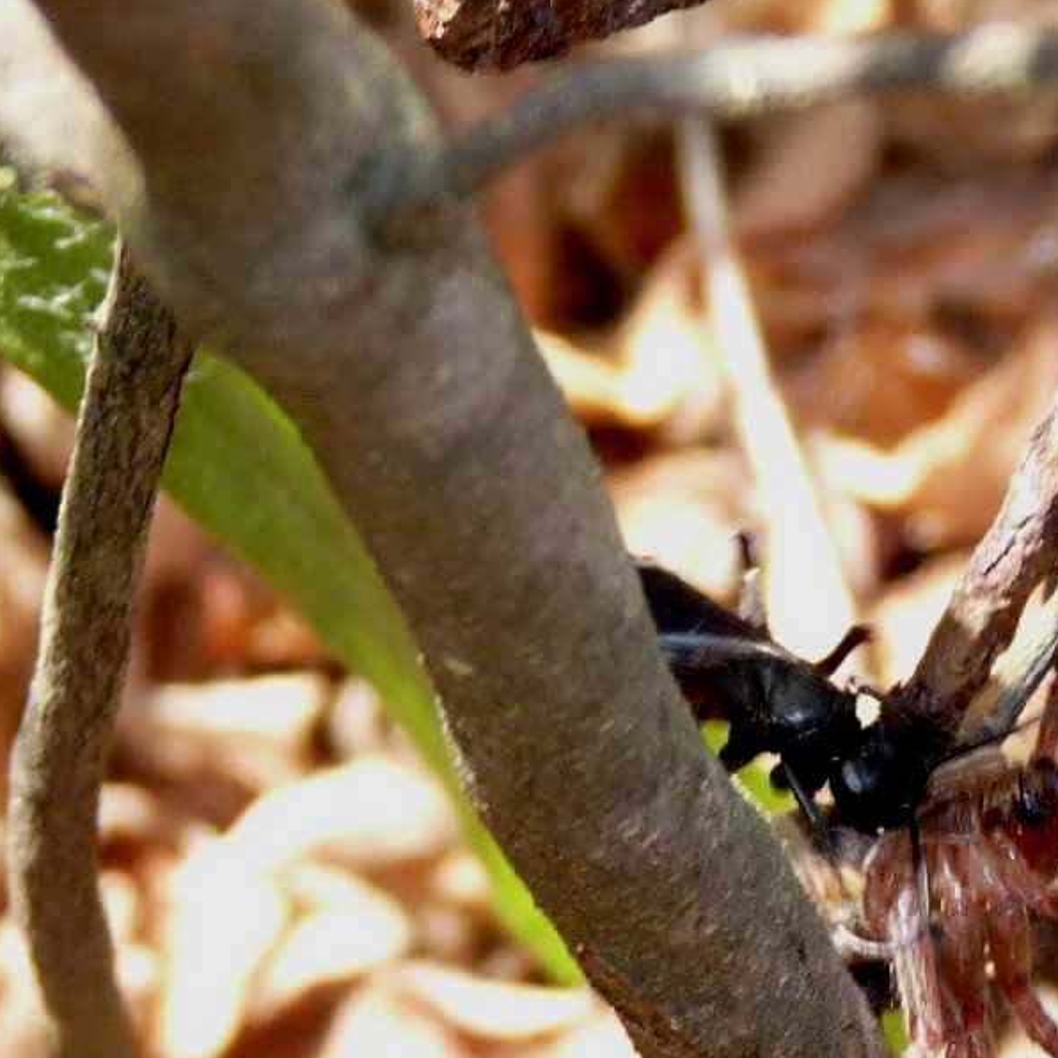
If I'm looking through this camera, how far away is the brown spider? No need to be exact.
28 cm

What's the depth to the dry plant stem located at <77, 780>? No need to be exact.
31 cm

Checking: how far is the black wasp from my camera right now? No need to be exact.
27 cm

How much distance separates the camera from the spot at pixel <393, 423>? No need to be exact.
21 cm

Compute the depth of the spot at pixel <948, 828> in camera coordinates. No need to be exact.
28 cm

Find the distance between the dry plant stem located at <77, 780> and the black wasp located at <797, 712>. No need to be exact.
7 cm

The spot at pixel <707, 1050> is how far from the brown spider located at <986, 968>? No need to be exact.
3 cm

